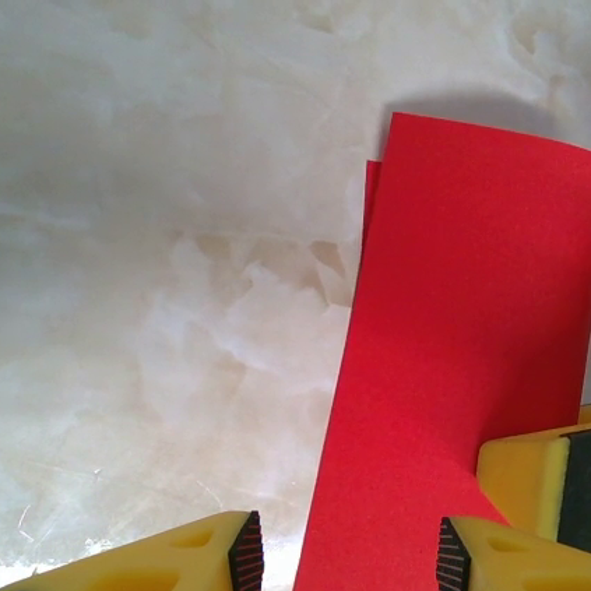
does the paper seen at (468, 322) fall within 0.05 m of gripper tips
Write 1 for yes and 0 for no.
0
